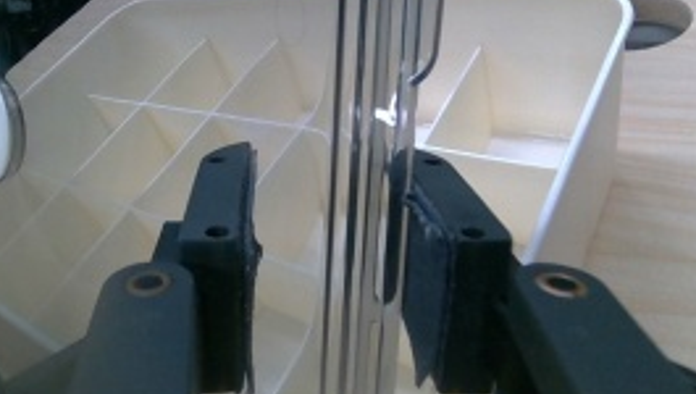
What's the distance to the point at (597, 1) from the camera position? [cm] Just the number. 20.8
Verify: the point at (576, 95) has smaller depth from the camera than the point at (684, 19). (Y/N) Y
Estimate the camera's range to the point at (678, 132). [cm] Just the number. 25.1
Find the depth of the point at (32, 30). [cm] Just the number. 18.2
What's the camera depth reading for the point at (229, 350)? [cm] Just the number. 7.8
